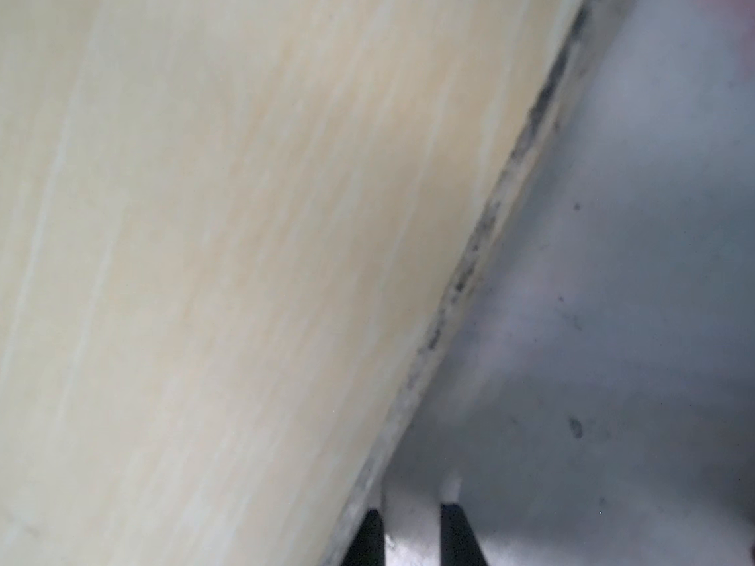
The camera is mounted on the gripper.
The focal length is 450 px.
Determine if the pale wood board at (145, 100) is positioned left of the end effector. Yes.
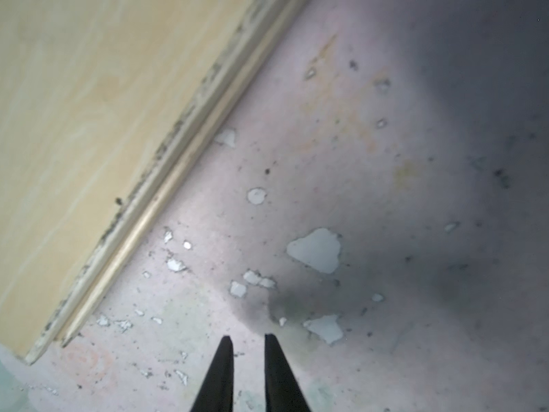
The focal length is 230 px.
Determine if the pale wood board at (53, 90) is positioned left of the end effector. Yes.
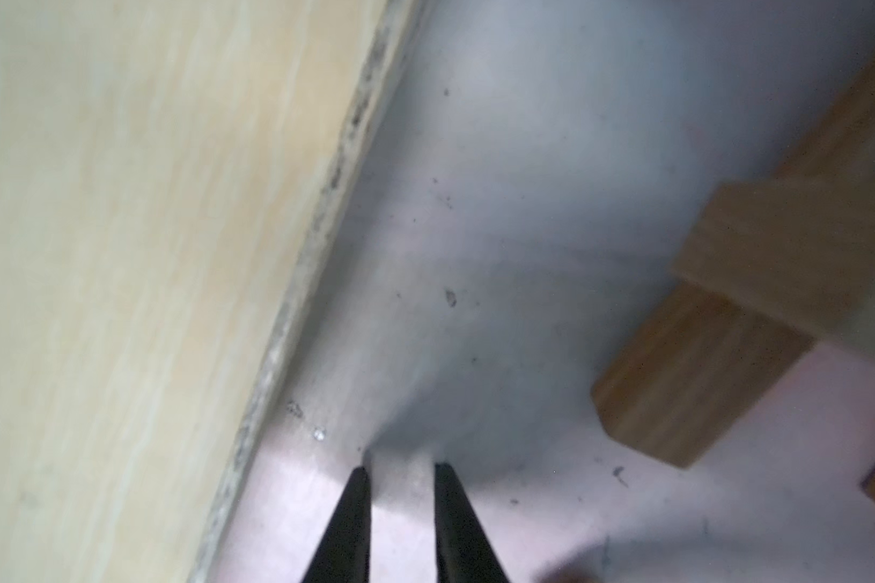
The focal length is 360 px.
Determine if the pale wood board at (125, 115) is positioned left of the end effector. Yes.
